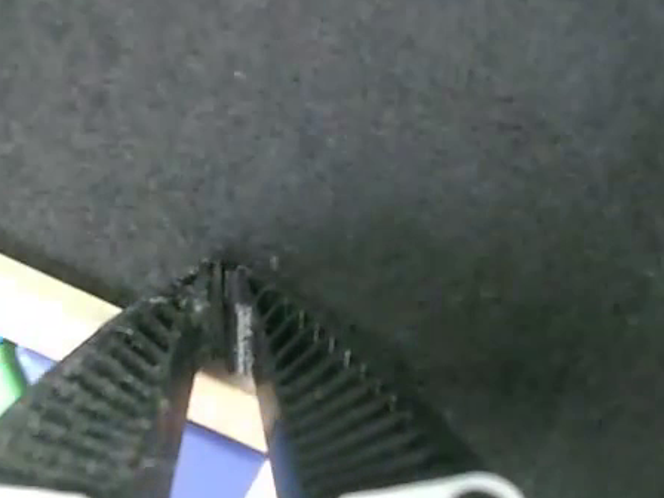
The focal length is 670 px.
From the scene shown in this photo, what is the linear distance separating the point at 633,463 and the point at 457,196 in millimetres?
64

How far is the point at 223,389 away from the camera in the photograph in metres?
0.127

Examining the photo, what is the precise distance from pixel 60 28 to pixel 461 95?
68mm

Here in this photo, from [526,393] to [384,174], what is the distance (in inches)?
2.04

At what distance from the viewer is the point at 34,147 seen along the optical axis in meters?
0.115

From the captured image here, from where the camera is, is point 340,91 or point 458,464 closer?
point 458,464

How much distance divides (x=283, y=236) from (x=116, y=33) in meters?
0.046

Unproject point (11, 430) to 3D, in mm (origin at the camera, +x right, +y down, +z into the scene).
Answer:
(-42, 24, 87)

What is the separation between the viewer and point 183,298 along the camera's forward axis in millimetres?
117

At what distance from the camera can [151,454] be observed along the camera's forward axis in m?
0.088

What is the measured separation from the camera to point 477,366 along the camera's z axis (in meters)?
0.133

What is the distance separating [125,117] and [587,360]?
0.315 ft

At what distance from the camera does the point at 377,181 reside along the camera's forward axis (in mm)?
119

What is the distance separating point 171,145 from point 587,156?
0.072m

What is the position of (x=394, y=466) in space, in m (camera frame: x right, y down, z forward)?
(0.008, 0.027, 0.090)

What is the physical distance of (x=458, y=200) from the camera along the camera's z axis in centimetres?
12.0

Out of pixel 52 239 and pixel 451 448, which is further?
pixel 52 239

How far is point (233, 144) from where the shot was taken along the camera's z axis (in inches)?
4.56

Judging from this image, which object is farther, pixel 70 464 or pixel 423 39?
pixel 423 39

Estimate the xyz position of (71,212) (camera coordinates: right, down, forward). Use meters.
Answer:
(-0.048, -0.007, 0.120)

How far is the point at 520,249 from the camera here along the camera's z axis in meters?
0.125
